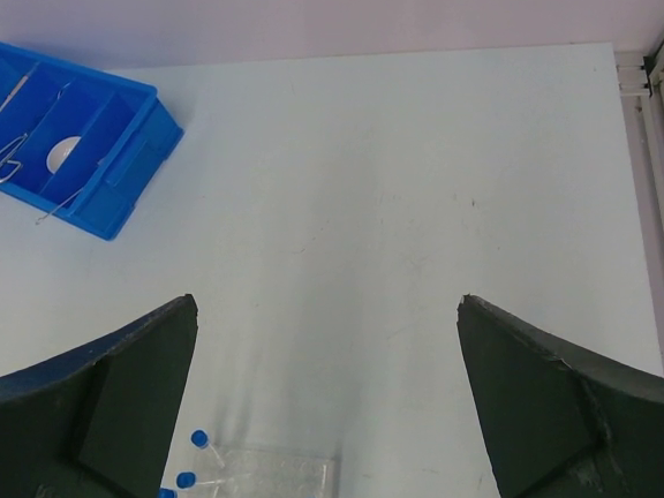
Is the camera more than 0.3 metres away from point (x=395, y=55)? yes
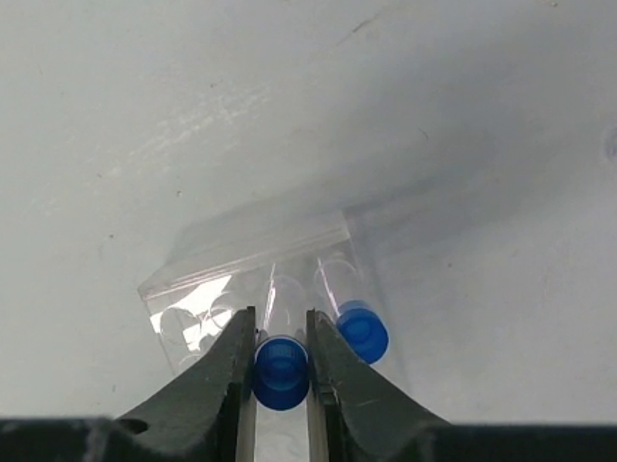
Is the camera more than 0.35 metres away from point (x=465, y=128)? no
